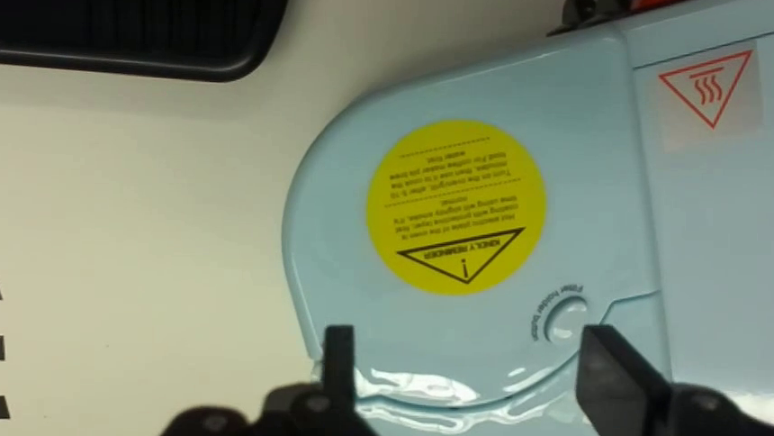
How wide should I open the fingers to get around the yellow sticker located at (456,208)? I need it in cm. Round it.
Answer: 6cm
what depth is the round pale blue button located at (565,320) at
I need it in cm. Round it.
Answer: 25cm
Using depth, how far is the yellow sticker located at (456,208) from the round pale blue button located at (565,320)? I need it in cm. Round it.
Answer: 6cm
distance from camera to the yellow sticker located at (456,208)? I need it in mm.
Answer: 239mm
